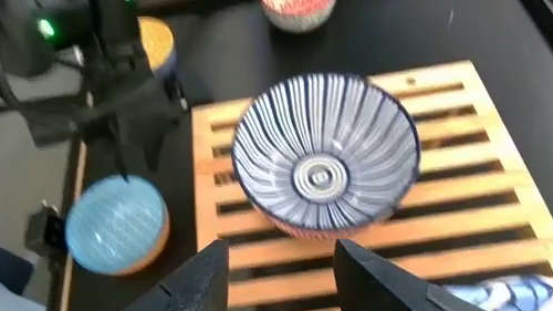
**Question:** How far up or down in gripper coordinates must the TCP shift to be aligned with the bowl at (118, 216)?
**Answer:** 120 millimeters down.

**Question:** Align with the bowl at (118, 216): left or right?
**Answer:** Left.

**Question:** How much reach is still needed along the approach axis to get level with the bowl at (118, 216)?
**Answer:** 310 millimeters.

